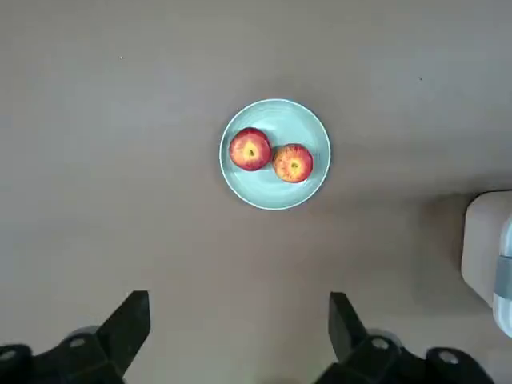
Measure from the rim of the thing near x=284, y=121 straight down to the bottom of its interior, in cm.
Roughly 1.5 cm.
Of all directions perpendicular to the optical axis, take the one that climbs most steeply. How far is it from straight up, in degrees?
Roughly 79°.
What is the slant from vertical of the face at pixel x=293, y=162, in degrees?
Roughly 85°.
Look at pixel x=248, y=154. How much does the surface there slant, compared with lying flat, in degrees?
Roughly 1°.
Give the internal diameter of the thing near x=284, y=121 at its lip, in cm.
Roughly 18.9 cm.
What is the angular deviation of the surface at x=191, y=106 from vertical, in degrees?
Roughly 90°.
